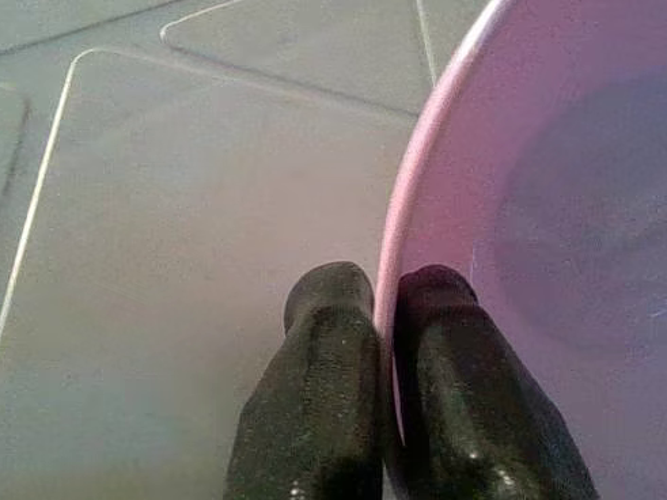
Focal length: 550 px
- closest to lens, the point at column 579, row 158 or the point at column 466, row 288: The point at column 466, row 288.
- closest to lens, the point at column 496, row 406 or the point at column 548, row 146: The point at column 496, row 406.
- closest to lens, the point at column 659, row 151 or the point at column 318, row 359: The point at column 318, row 359.
